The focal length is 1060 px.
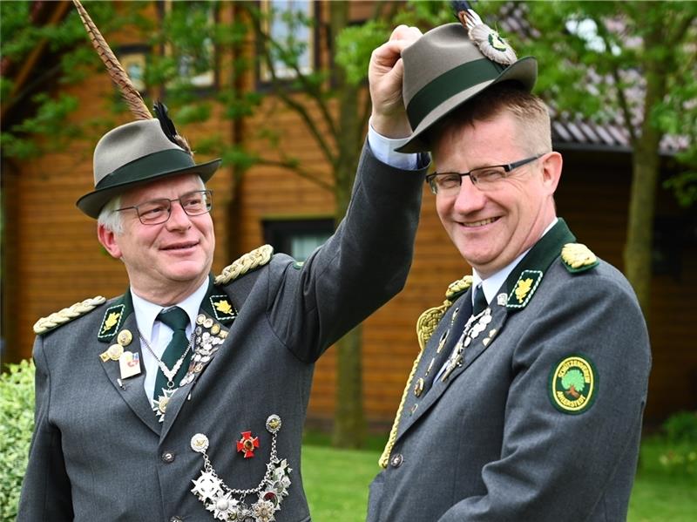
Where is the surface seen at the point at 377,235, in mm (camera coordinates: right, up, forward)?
(76, 65, 2752)

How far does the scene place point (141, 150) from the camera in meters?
3.21

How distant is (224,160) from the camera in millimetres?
10289

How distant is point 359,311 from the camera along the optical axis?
116 inches

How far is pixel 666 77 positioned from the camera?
29.0ft

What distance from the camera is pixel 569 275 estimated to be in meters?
2.19

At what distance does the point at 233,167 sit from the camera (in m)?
12.6

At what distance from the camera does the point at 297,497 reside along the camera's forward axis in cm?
316

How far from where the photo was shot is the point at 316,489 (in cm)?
739

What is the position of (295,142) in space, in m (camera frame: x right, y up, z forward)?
(-0.64, 1.44, 12.88)

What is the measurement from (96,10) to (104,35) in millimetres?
623

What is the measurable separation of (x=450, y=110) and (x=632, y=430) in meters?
0.75

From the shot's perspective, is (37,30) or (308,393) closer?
(308,393)

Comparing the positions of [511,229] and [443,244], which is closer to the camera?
[511,229]

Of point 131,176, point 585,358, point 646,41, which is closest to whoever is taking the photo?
point 585,358

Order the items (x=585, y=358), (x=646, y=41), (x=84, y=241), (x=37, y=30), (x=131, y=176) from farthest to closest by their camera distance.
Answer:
(x=84, y=241)
(x=37, y=30)
(x=646, y=41)
(x=131, y=176)
(x=585, y=358)

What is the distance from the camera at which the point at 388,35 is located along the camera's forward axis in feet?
27.8

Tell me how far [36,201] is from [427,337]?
13.3 m

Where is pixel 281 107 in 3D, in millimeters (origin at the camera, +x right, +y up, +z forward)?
(-808, 1858, 12883)

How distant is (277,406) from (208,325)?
324 millimetres

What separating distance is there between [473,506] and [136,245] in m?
1.50

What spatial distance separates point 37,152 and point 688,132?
20.6 ft
